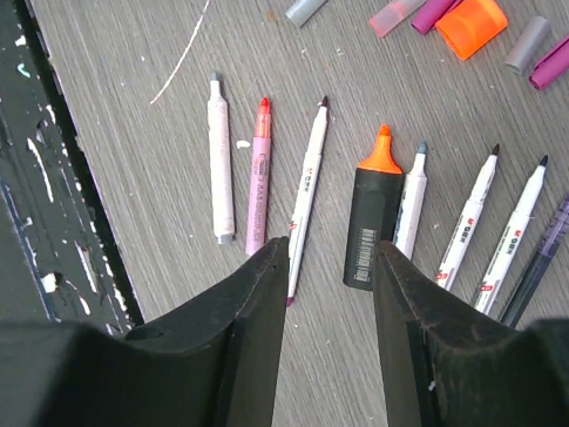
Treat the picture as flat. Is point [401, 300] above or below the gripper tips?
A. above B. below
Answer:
B
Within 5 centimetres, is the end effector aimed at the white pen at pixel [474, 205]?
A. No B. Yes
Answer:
A
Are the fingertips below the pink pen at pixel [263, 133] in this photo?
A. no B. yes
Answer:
B
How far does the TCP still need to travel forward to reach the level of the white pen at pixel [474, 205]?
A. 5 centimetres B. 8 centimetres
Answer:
B
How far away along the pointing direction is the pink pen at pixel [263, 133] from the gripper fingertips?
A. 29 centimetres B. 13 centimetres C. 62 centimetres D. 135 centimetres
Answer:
B
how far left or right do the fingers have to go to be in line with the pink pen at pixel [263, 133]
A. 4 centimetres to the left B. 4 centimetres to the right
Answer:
A
